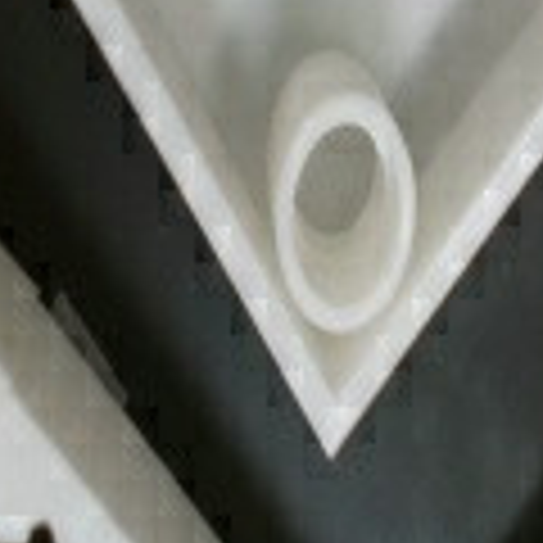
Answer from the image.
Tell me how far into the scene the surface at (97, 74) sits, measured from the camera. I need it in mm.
175 mm
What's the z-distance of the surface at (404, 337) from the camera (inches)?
6.5 in
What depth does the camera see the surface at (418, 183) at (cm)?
18.6 cm
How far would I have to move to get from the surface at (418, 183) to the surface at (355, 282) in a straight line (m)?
0.030 m
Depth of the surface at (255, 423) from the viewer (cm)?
19.8 cm
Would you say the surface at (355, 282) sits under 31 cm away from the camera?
yes
